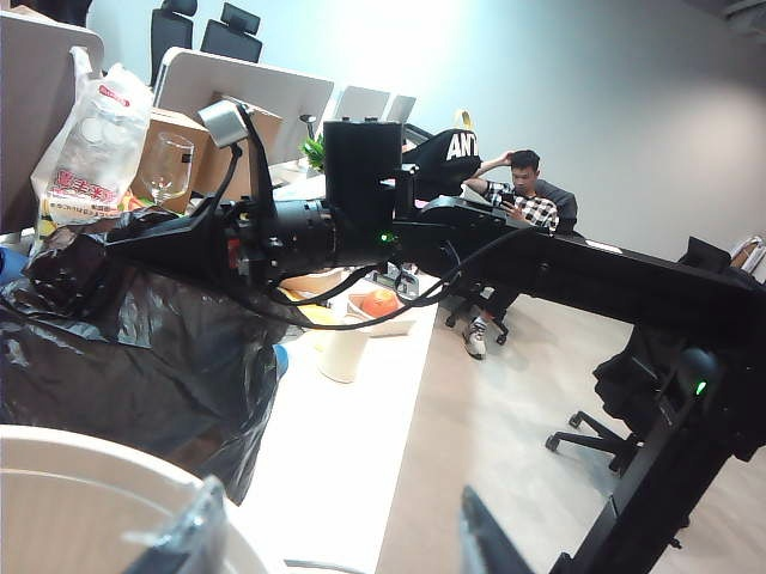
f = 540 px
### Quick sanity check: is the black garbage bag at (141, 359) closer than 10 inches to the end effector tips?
No.

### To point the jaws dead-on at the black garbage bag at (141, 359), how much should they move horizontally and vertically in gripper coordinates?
Left 6.7 inches; down 6.0 inches.

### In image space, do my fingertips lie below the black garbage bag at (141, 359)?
Yes.

